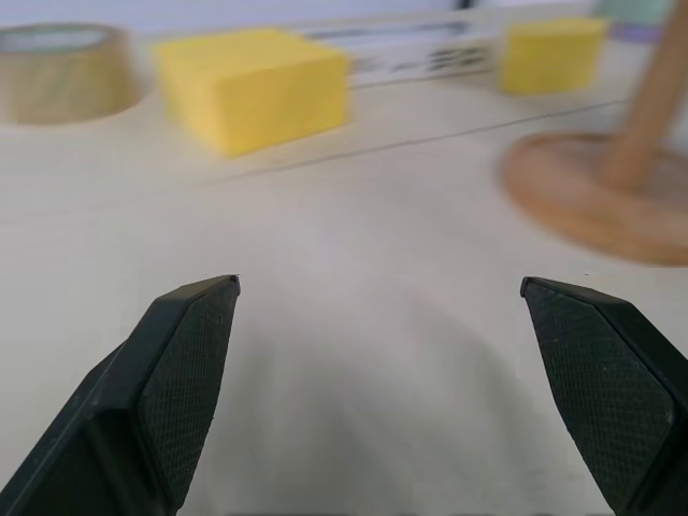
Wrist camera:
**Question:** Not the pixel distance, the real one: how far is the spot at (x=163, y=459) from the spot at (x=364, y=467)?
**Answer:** 7.4cm

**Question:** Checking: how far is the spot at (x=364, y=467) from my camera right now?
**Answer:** 12.1cm

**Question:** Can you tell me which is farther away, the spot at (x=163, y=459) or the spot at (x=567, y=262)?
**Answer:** The spot at (x=567, y=262)

